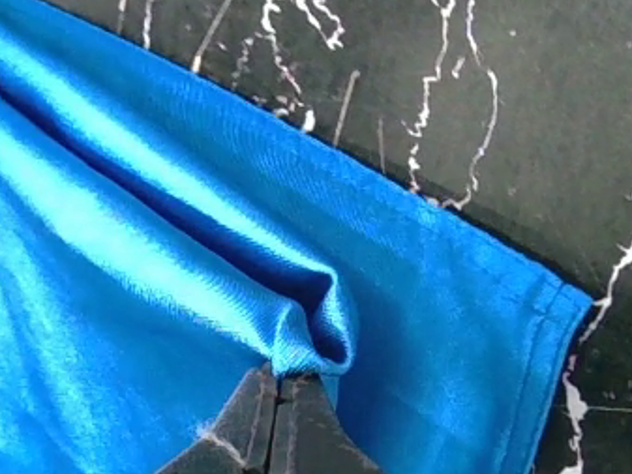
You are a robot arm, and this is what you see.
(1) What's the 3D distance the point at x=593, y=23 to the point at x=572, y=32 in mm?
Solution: 4
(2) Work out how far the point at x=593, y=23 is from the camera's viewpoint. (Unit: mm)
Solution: 151
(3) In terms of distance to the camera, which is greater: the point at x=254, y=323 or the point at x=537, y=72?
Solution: point at x=254, y=323
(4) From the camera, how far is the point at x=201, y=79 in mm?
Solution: 209
